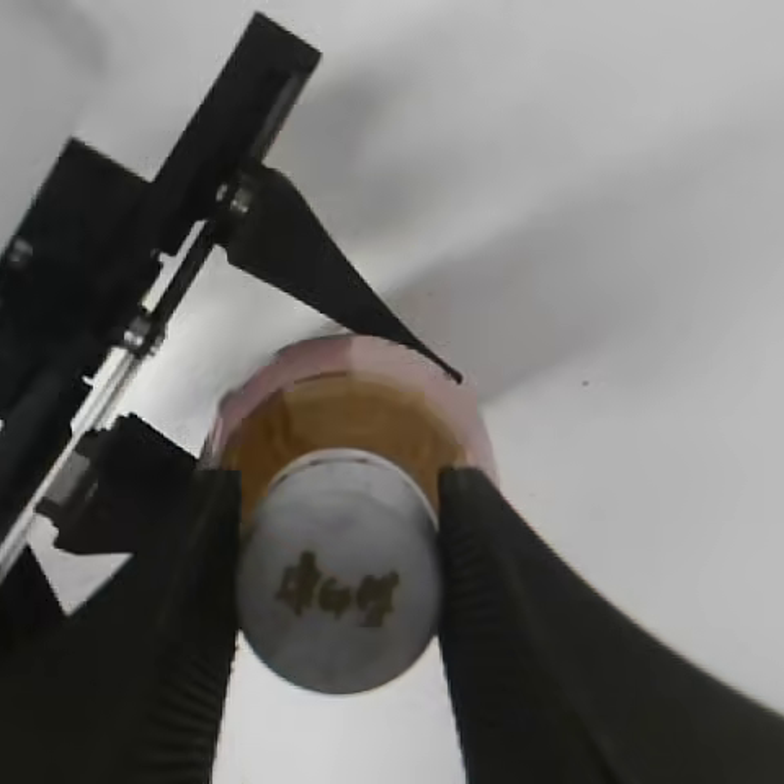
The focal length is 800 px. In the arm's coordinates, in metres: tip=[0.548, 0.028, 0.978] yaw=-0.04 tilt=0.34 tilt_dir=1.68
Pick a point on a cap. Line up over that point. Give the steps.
Cap: pixel (338, 600)
Spot straight below the gripper: (342, 530)
Offset right in the image ≈ 0.000 m
Offset up in the image ≈ -0.007 m
Image right, in the arm's axes = (cos(yaw), sin(yaw)) = (cos(-0.04), sin(-0.04)) = (0.999, -0.040)
Image up, in the arm's axes = (-sin(yaw), cos(yaw)) = (0.040, 0.999)
Move = offset right × image right + offset up × image up = 0.000 × (0.999, -0.040) + (-0.007) × (0.040, 0.999) = (0.000, -0.007) m
New position = tip + move = (0.548, 0.028) + (0.000, -0.007) = (0.548, 0.021) m
Length of the move = √(0.000² + (-0.007)²) = 0.007 m
Already lined up (within 0.02 m)? 0.007 < 0.02, so yes
